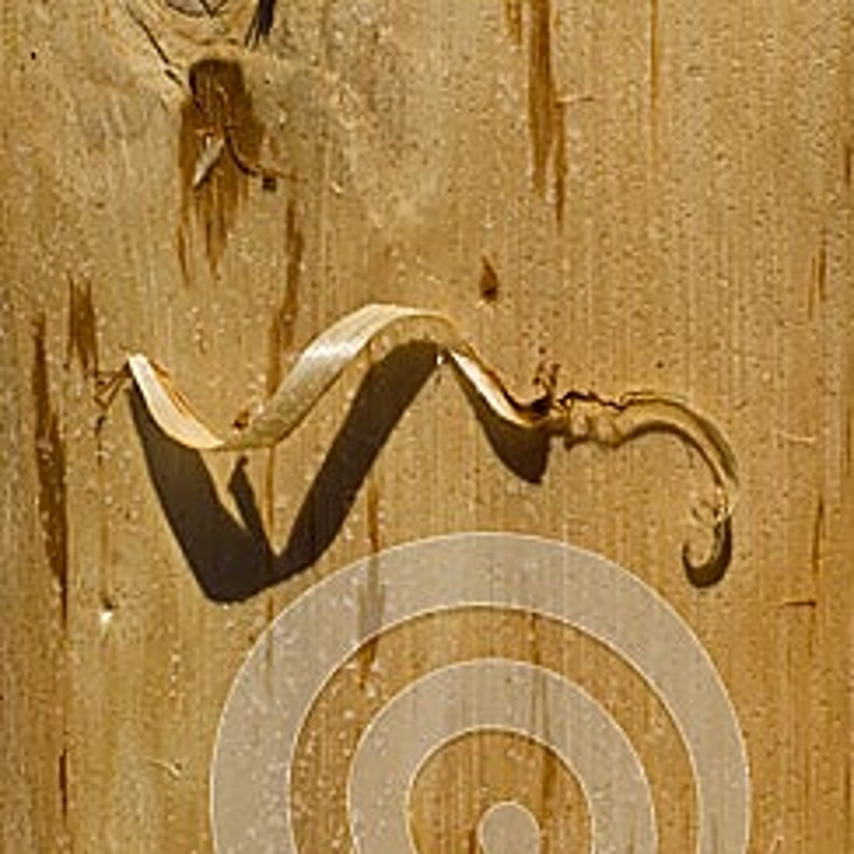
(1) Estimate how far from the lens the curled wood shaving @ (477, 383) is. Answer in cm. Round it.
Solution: Roughly 48 cm.
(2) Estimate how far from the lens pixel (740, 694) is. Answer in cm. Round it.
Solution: Roughly 49 cm.
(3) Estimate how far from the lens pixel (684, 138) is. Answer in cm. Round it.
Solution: Roughly 49 cm.
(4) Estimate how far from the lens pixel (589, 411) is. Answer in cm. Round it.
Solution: Roughly 49 cm.
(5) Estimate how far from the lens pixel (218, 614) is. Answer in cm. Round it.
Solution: Roughly 49 cm.
